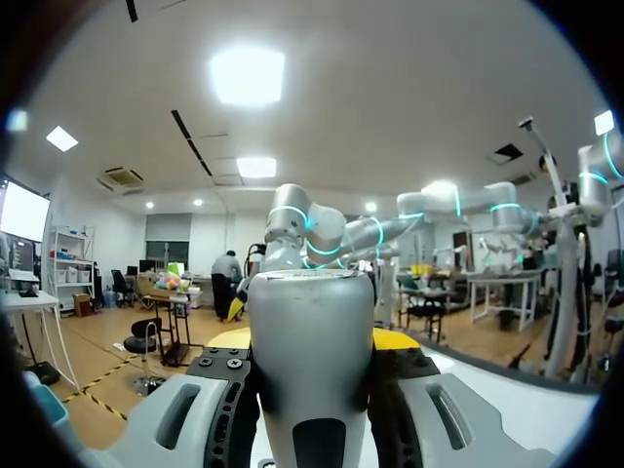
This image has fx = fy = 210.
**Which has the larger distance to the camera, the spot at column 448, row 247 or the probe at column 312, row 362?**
Probably the spot at column 448, row 247.

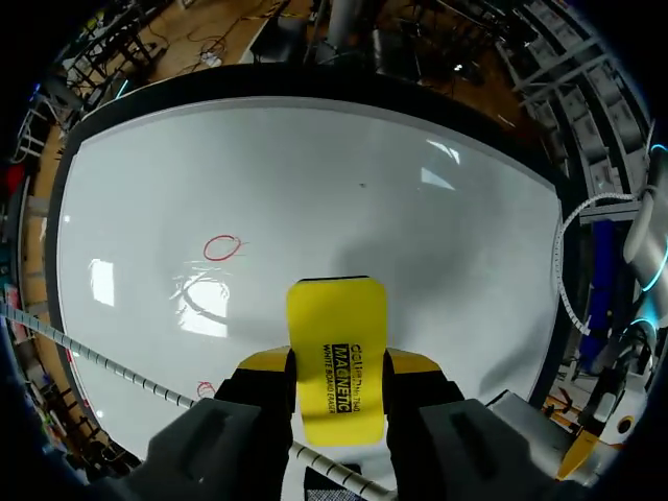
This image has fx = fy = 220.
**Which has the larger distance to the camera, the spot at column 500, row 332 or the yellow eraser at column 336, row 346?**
Probably the spot at column 500, row 332.

